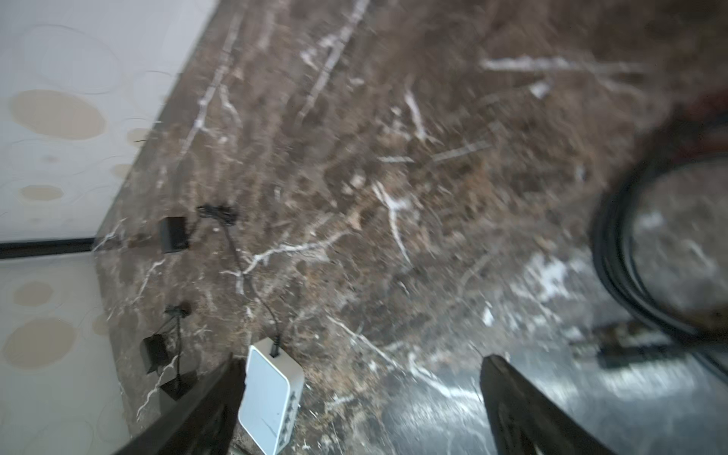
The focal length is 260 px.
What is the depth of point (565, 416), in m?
0.07
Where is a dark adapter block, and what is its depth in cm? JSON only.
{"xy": [173, 231], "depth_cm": 39.0}
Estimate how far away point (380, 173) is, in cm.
22.3
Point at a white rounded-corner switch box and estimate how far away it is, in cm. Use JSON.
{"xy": [274, 376], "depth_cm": 27.4}
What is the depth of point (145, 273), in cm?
50.2
